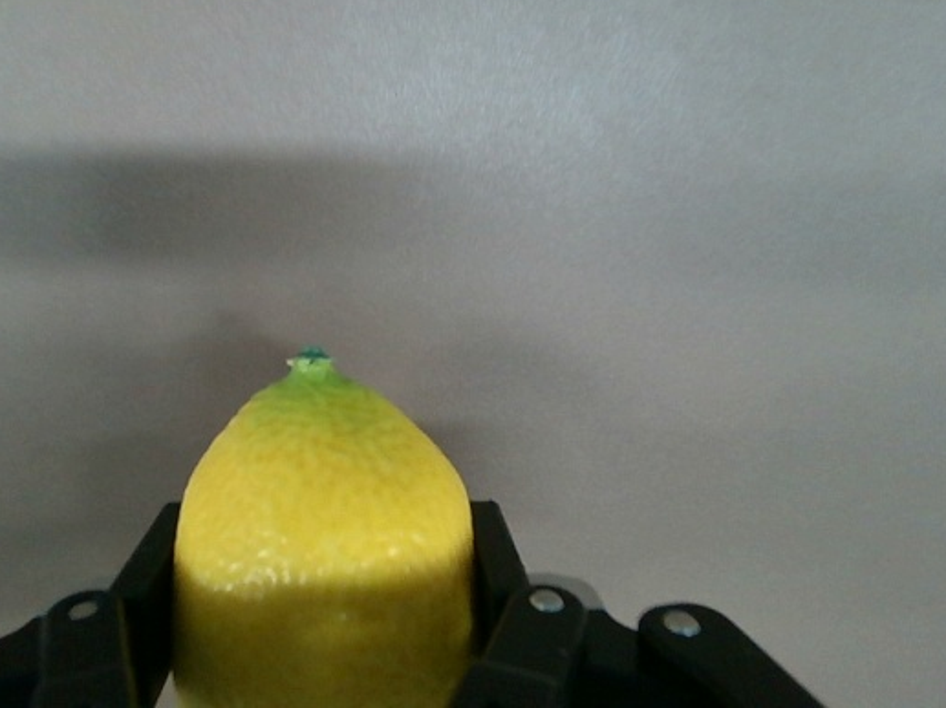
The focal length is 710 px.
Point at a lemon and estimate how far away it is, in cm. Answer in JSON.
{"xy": [324, 533], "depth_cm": 11.8}
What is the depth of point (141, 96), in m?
0.180
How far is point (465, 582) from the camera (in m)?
0.128
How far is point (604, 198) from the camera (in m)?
0.189
